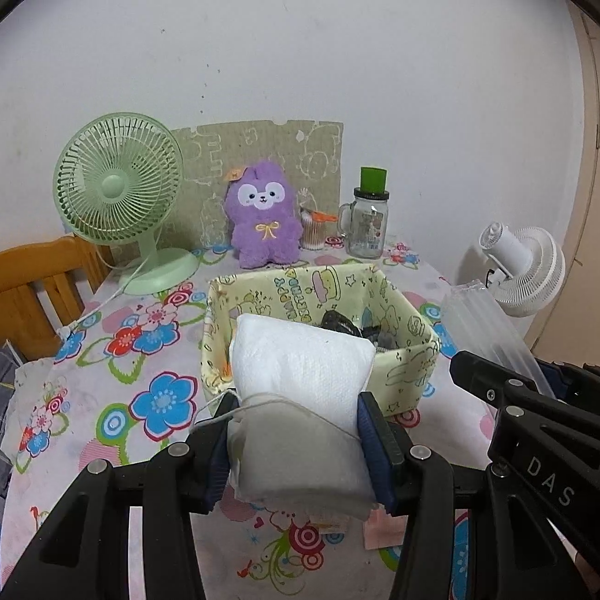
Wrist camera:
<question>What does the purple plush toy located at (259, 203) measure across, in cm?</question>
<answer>That'd be about 12 centimetres.</answer>
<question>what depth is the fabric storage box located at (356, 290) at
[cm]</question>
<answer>The depth is 34 centimetres.</answer>
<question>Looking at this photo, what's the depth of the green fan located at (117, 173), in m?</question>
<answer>The depth is 0.30 metres.</answer>
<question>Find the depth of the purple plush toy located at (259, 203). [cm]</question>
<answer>I'd say 49 centimetres.</answer>
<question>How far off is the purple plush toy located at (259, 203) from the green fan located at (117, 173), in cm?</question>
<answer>The distance is about 27 centimetres.</answer>
